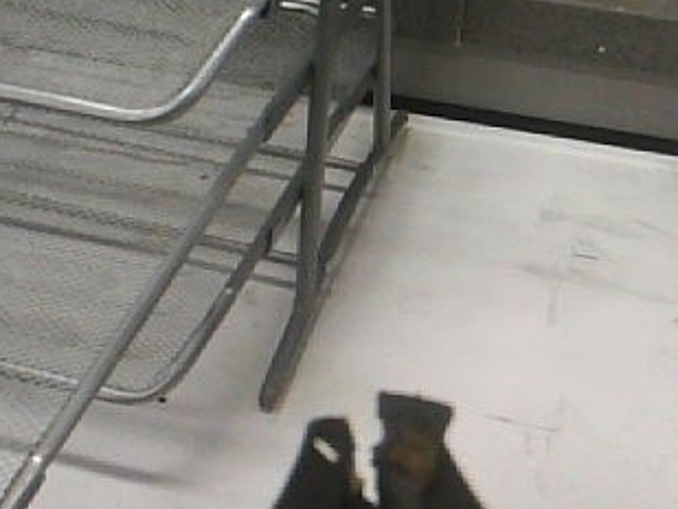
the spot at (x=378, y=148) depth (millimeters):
639
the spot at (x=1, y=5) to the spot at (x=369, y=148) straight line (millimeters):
256
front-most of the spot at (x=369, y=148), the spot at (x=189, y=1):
spot at (x=189, y=1)
